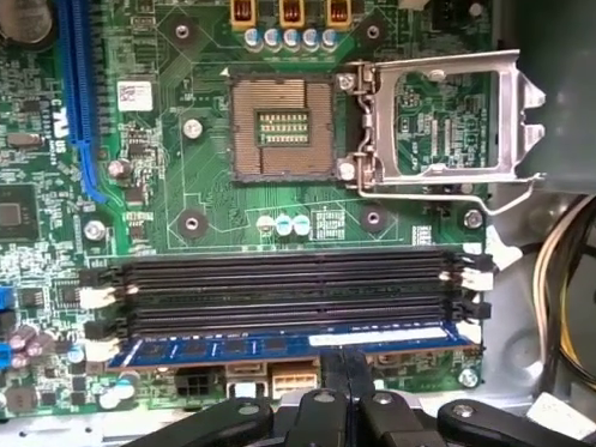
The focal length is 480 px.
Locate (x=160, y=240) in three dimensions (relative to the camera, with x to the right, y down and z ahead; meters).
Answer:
(-0.056, 0.007, 0.194)

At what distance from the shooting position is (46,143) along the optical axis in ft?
0.613

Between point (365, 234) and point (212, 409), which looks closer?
point (212, 409)

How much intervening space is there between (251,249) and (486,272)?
9.5 cm

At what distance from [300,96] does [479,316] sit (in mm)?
113

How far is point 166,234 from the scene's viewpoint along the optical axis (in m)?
0.194

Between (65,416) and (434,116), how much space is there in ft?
0.682

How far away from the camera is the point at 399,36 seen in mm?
190

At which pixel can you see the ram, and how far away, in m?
(298, 346), 0.180 m

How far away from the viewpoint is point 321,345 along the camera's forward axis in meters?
0.177

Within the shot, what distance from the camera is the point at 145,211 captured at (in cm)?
19.2

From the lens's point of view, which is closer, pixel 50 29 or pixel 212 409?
pixel 212 409

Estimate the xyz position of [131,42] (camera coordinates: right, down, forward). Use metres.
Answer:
(-0.064, -0.069, 0.184)

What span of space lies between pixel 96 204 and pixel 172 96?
0.172 ft

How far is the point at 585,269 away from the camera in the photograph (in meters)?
0.216

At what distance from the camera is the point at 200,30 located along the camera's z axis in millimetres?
185

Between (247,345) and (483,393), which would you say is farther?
(483,393)

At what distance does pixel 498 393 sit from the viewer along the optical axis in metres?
0.222
